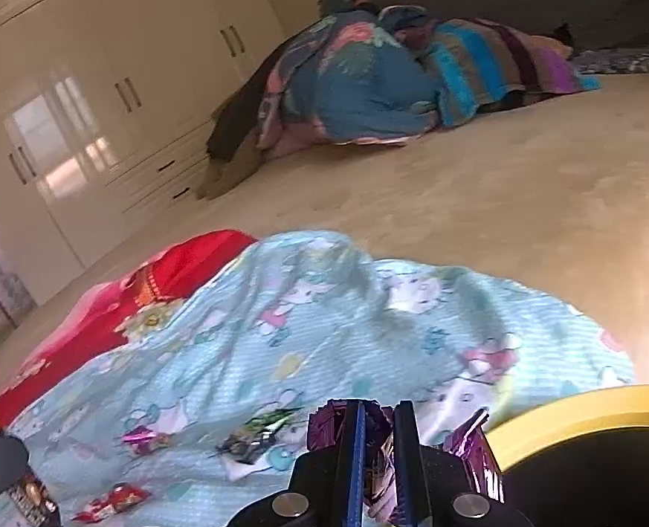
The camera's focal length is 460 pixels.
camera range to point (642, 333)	14.0 inches.
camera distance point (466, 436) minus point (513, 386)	-5.8 inches.
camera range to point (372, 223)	29.9 inches.
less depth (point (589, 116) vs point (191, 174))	Point (589, 116).
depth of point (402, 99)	42.9 inches.
